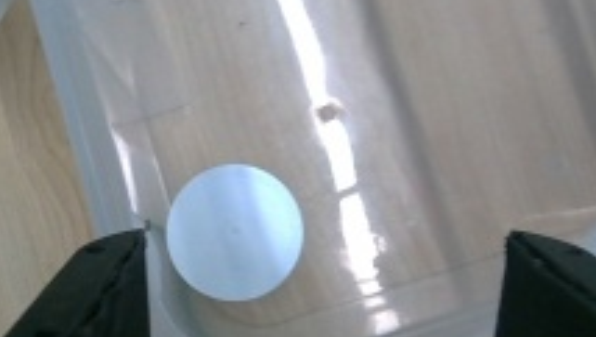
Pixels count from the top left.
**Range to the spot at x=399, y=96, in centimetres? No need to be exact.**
24 cm

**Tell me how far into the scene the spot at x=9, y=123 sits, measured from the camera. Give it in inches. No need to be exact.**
9 in

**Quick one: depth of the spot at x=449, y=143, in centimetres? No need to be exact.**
24 cm

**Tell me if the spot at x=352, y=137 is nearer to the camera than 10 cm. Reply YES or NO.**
NO

